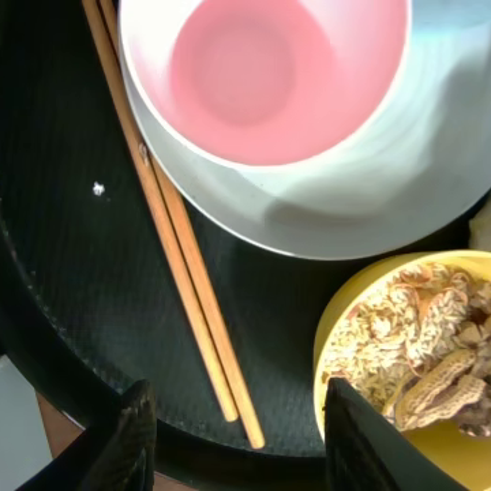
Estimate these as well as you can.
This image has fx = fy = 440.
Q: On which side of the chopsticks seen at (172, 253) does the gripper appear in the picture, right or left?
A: Right.
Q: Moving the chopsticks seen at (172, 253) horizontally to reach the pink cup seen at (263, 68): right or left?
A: Right.
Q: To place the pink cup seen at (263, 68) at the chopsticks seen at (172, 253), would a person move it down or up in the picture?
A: Down.
